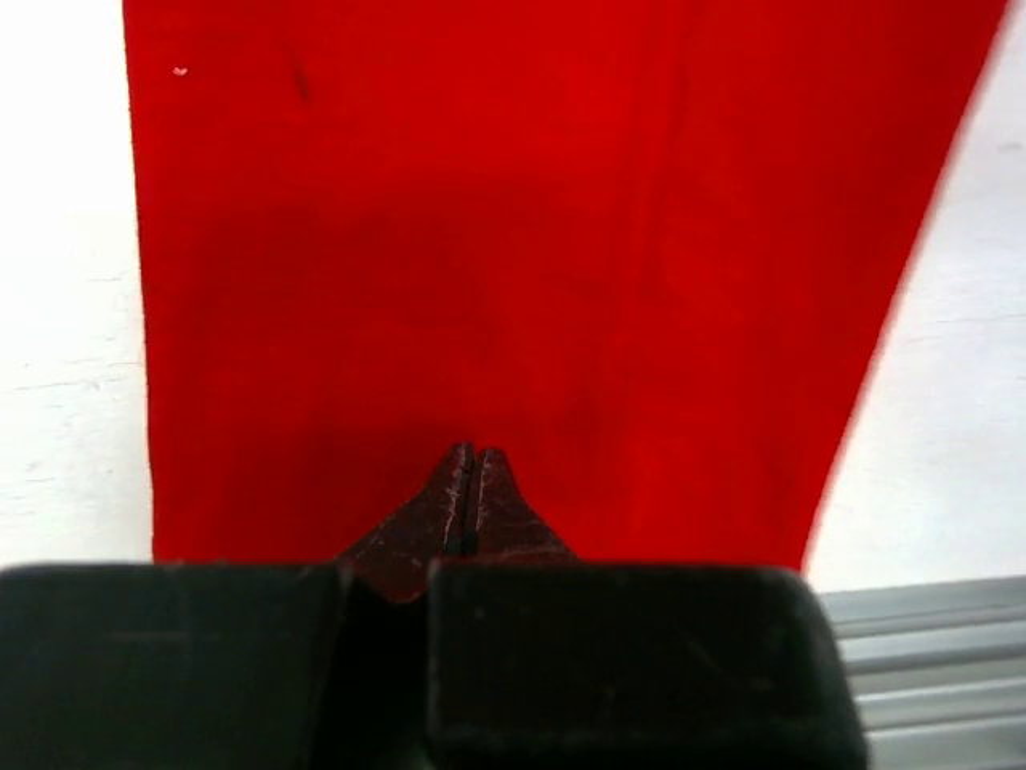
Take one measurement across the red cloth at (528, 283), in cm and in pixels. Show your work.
True span ≈ 19.5 cm
Endpoints: (143, 283), (895, 283)
Apparent span = 895 − 143 = 752 px
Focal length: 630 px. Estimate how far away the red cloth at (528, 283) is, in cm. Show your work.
Depth = focal length × true span ÷ apparent span = 630 × 19.5 ÷ 752 = 16.3 cm
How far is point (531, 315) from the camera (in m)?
0.163
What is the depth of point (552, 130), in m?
0.149
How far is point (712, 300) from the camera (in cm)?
16.6
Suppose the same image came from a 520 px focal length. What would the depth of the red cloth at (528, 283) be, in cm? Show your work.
Depth = focal length × true span ÷ apparent span = 520 × 19.5 ÷ 752 = 13.5 cm
